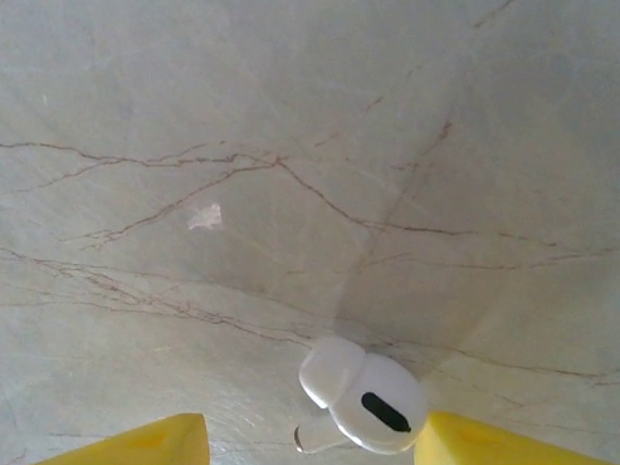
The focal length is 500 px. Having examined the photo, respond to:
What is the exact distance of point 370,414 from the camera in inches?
3.42

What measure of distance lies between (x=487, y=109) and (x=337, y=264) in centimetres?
3.3

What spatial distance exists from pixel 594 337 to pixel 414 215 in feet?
0.11

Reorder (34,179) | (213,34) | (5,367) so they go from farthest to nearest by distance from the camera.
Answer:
(5,367)
(34,179)
(213,34)

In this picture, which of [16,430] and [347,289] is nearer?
[347,289]

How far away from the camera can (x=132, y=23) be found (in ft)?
0.22

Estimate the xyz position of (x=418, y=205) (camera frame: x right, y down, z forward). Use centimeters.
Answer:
(1.5, -0.4, 7.1)

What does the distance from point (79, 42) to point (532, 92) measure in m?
0.06

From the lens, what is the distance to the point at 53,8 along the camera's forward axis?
68mm

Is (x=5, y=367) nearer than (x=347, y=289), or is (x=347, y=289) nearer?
(x=347, y=289)

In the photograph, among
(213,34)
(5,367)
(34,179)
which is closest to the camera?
(213,34)

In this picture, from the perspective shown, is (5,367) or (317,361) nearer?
(317,361)

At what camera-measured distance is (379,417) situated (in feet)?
0.28

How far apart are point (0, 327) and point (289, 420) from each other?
73mm

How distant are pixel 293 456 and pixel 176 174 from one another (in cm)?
7.6

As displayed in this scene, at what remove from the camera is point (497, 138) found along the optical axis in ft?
0.21

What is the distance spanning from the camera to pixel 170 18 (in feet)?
0.21

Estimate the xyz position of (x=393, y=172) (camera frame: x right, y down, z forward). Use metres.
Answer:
(0.012, -0.008, 0.069)

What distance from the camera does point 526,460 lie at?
70 millimetres

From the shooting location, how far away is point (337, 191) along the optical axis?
0.240 ft

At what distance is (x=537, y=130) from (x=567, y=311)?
0.099ft

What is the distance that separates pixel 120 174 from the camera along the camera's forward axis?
0.08m

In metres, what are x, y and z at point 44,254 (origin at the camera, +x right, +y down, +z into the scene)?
(-0.053, 0.004, 0.097)
